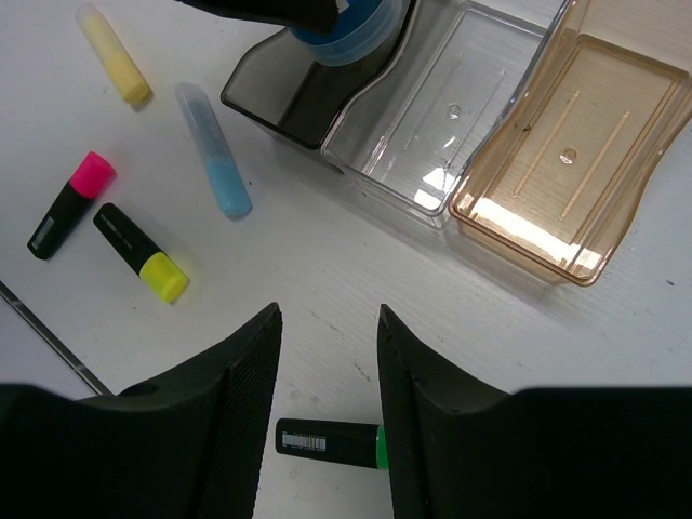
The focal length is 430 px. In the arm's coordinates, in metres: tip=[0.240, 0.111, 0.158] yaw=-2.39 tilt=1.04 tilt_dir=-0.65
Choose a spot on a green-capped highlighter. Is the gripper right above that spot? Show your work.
Green-capped highlighter: pixel (331, 443)
Spot straight below the gripper: (395, 317)
Offset right in the image ~ -0.040 m
Offset up in the image ~ -0.083 m
Image right, in the arm's axes = (cos(yaw), sin(yaw)) = (cos(-2.39), sin(-2.39)) = (-0.731, -0.683)
Image up, in the arm's axes = (-sin(yaw), cos(yaw)) = (0.683, -0.731)
Move = offset right * image right + offset up * image up = -0.040 * (-0.731, -0.683) + (-0.083) * (0.683, -0.731) = (-0.027, 0.088) m
Target = tip + move = (0.240, 0.111) + (-0.027, 0.088) = (0.213, 0.199) m
Length of the move = sqrt((-0.027)**2 + 0.088**2) = 0.092 m
Lined up (within 0.02 m)? 0.092 >= 0.02, so no
